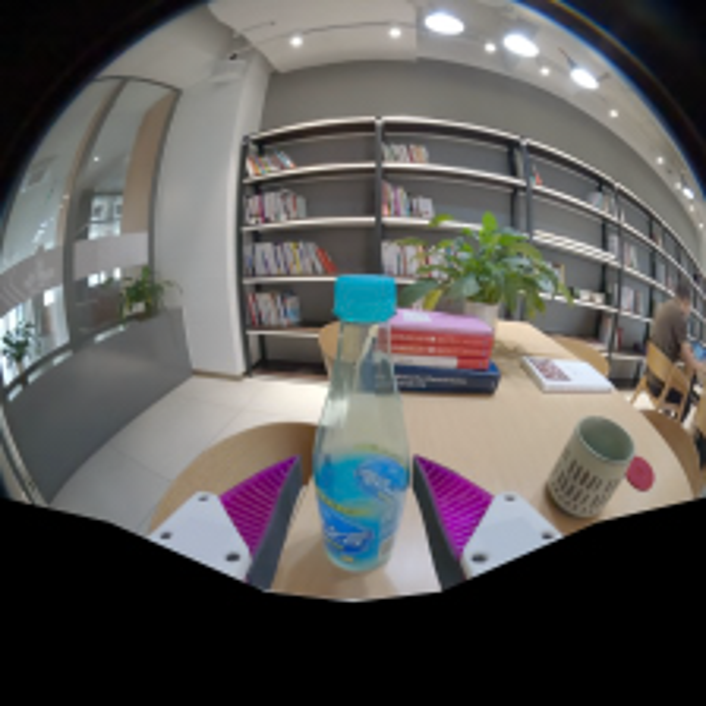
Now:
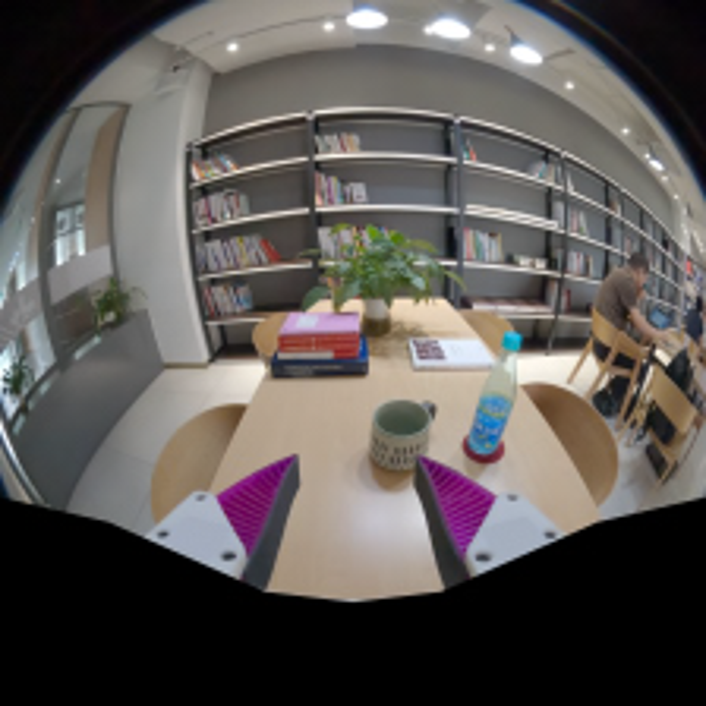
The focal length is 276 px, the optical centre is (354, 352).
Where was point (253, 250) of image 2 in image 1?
[308, 258]
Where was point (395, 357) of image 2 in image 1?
[514, 376]
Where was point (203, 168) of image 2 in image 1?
[258, 165]
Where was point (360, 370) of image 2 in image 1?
[488, 387]
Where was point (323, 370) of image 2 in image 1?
[438, 383]
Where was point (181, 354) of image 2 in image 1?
[213, 362]
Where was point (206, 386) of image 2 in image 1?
[237, 400]
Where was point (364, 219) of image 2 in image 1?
[429, 236]
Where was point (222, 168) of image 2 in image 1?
[279, 166]
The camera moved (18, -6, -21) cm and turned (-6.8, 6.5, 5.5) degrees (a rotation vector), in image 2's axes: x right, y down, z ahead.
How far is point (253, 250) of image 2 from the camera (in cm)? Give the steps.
Match in image 1: (308, 258)
Lens distortion: too large to triangulate
Depth by eye ≈ 201.9 cm
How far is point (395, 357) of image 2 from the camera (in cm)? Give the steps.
Match in image 1: (514, 376)
Lens distortion: too large to triangulate
Depth by eye ≈ 79.7 cm
